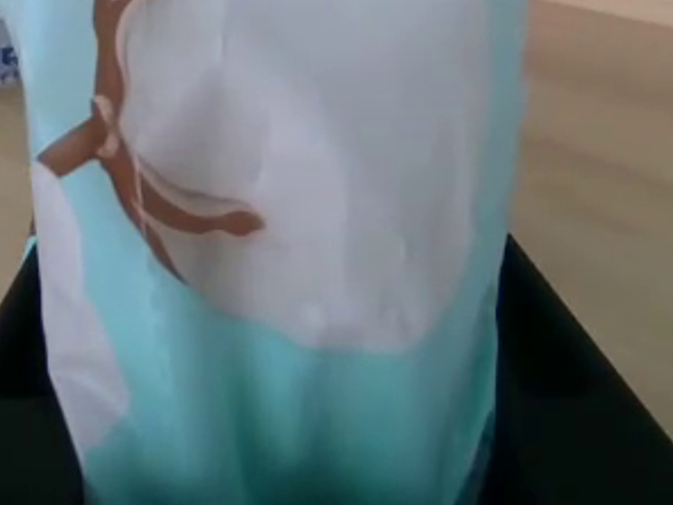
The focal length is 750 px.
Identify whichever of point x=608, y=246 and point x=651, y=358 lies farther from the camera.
point x=608, y=246
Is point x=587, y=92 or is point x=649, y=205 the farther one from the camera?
point x=587, y=92
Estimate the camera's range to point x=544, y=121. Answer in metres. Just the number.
0.463
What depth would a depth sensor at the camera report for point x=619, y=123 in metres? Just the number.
0.470
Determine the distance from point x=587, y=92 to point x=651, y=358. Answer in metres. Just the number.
0.238
